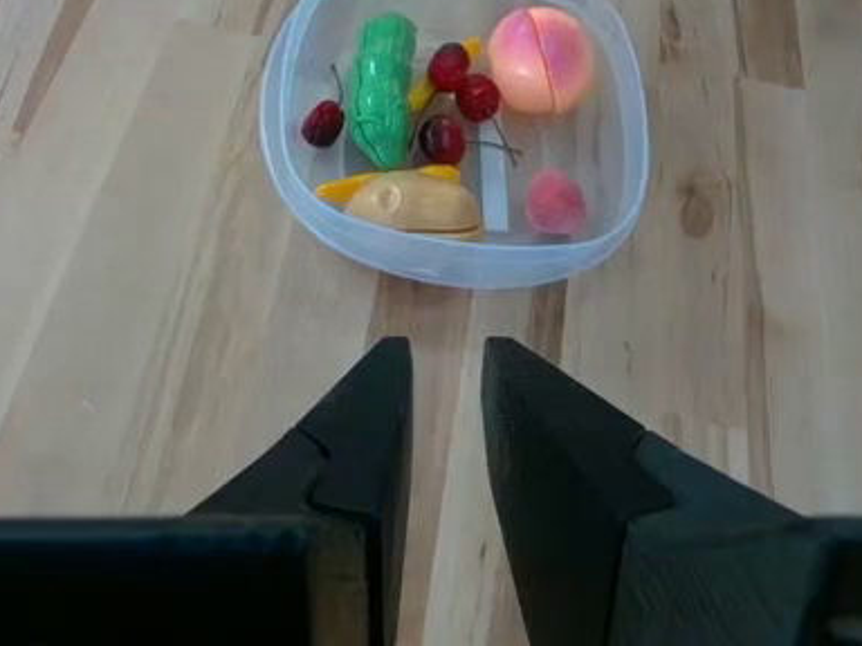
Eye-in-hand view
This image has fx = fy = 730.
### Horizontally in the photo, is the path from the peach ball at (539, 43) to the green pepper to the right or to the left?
left

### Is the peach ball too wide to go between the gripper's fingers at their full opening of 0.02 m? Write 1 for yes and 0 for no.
1

